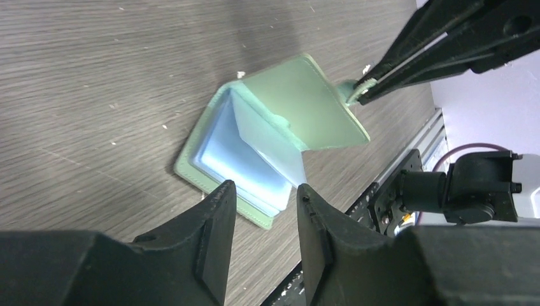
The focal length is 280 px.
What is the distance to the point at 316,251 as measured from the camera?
0.266 ft

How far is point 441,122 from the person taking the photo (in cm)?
63.3

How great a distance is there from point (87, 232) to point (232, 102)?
189 mm

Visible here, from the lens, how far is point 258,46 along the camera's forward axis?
9.92 inches

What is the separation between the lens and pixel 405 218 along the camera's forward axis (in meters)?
0.441

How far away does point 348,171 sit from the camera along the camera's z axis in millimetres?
350

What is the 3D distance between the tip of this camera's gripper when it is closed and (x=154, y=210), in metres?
0.083

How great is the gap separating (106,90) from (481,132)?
722mm

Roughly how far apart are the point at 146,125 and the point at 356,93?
0.450 ft

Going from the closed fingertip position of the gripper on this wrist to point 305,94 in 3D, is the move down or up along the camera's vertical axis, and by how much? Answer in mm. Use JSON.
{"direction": "up", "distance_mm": 61}

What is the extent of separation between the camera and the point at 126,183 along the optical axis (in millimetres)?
171

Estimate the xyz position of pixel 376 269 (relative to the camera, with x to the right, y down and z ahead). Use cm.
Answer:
(1.8, 1.9, 4.6)

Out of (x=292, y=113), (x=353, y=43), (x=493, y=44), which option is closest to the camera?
(x=493, y=44)

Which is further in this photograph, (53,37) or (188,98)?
(188,98)

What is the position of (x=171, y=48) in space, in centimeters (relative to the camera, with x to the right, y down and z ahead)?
(-7.0, -7.6, 19.4)

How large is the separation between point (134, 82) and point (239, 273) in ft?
0.545

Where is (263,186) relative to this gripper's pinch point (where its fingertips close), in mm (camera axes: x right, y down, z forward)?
(-3, 9, 81)

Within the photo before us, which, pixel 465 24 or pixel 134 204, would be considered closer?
pixel 465 24

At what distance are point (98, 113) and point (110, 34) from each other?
0.163 ft

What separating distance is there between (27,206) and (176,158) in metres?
0.084

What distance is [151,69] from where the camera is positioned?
18.5 cm

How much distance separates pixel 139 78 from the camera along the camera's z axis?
0.585 ft

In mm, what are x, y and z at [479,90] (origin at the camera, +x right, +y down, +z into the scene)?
(442, -135, 573)

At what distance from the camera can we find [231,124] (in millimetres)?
213

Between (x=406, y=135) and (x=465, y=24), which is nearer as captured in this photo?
(x=465, y=24)

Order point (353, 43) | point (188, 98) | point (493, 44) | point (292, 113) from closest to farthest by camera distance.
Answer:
point (493, 44) < point (188, 98) < point (292, 113) < point (353, 43)

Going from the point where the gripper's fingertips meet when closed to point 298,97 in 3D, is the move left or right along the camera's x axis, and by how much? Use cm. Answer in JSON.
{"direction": "right", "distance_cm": 2.4}
